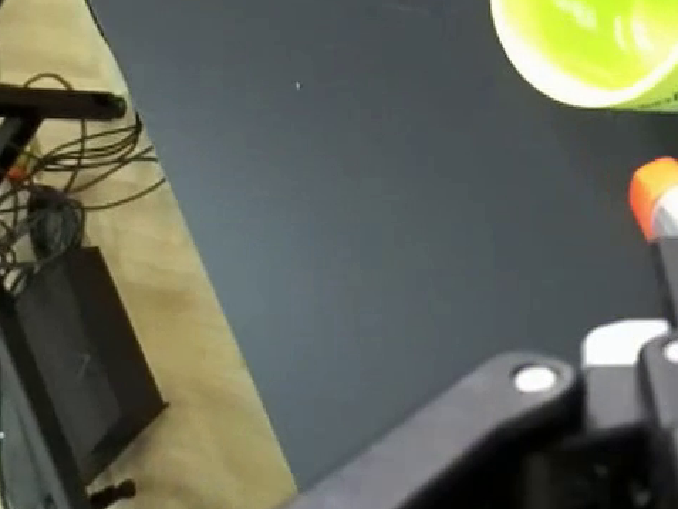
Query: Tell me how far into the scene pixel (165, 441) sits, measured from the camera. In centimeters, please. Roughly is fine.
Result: In camera coordinates, pixel (165, 441) has a depth of 204 cm.
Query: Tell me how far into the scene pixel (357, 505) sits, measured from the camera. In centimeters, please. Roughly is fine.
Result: In camera coordinates, pixel (357, 505) has a depth of 10 cm.
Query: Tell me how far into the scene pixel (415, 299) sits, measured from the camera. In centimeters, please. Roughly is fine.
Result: In camera coordinates, pixel (415, 299) has a depth of 53 cm.
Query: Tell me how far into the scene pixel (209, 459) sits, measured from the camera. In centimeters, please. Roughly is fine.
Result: In camera coordinates, pixel (209, 459) has a depth of 195 cm.
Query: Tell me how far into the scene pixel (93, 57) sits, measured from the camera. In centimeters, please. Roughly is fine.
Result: In camera coordinates, pixel (93, 57) has a depth of 219 cm.
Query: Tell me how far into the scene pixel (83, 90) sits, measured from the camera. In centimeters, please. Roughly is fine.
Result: In camera coordinates, pixel (83, 90) has a depth of 202 cm.
